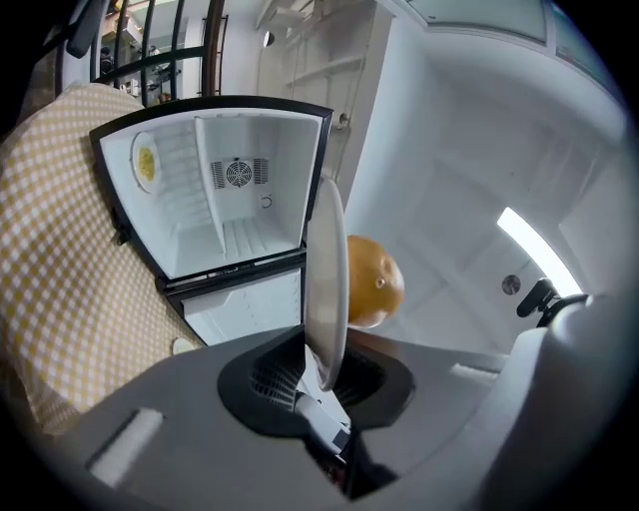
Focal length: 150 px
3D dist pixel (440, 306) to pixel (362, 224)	2.14 m.
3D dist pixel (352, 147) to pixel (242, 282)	1.50 m.
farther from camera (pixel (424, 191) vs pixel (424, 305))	Pixel (424, 305).
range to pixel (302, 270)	0.50 m.
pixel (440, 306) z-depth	2.23 m.
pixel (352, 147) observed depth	1.25 m.
